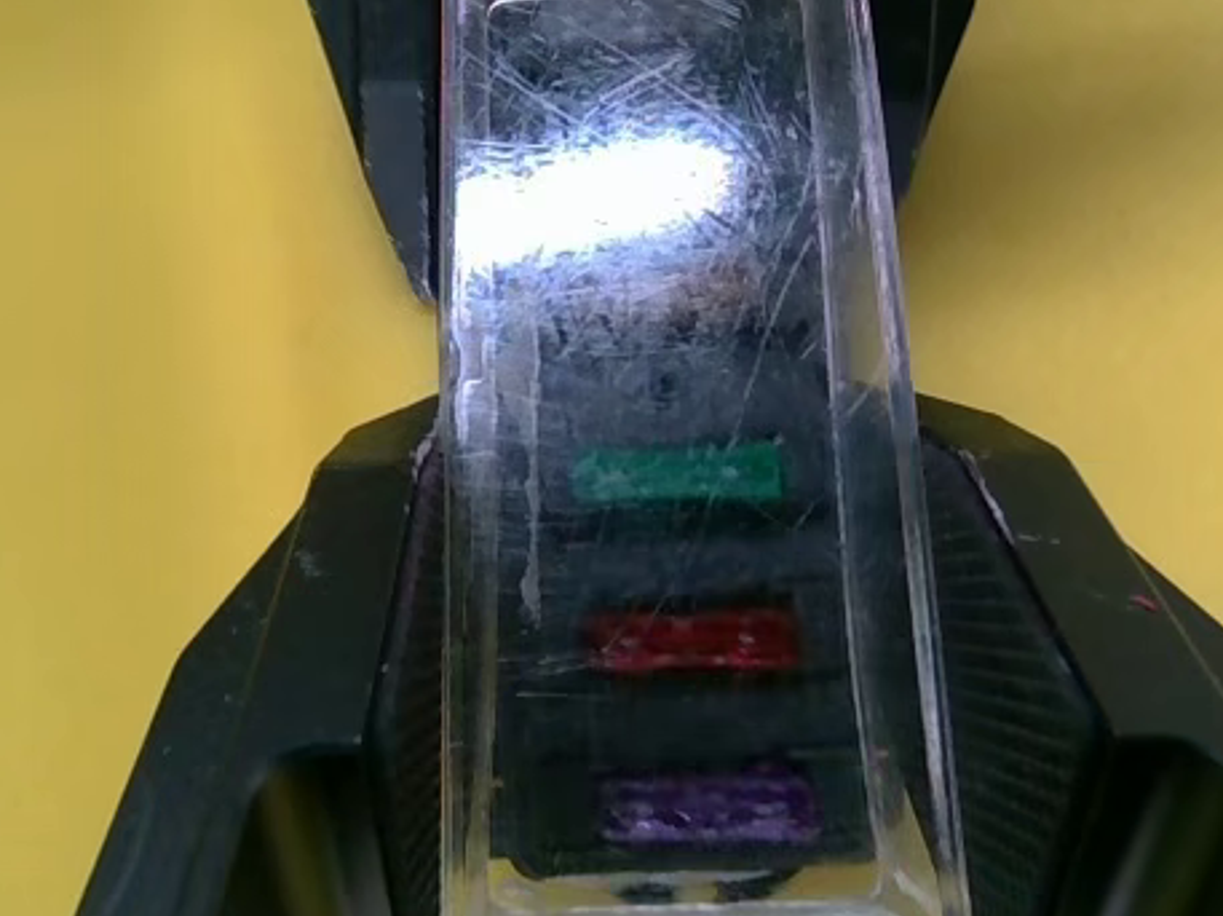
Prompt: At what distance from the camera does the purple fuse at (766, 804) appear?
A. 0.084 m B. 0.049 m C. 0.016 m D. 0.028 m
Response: A.

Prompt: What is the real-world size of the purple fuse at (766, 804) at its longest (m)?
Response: 0.018 m

